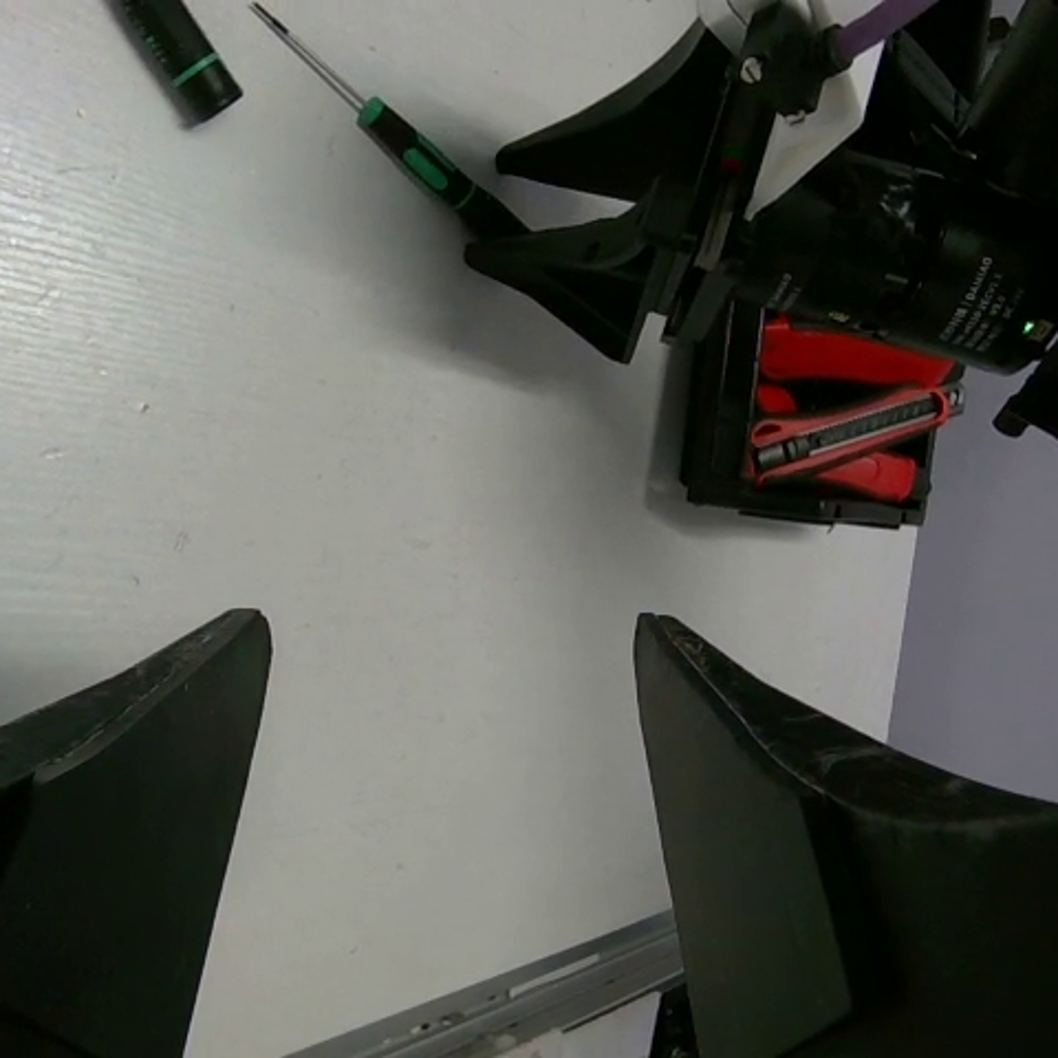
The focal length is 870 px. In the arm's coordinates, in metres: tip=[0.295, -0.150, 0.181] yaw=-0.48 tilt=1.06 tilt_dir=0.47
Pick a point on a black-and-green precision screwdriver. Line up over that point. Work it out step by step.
Black-and-green precision screwdriver: pixel (404, 144)
Going straight down, the gripper lands at: (79, 554)
Offset right in the picture: about 0.118 m
Offset up in the picture: about 0.146 m
Picture right, in the arm's axes = (cos(yaw), sin(yaw)) = (cos(-0.48), sin(-0.48)) = (0.887, -0.462)
Picture up, in the arm's axes = (-sin(yaw), cos(yaw)) = (0.462, 0.887)
Move = offset right * picture right + offset up * picture up = 0.118 * (0.887, -0.462) + 0.146 * (0.462, 0.887) = (0.172, 0.075) m
Goal = tip + move = (0.295, -0.150) + (0.172, 0.075) = (0.467, -0.075) m
Distance to move = sqrt(0.172^2 + 0.075^2) = 0.188 m
Already lined up (within 0.02 m)? 0.188 >= 0.02, so no
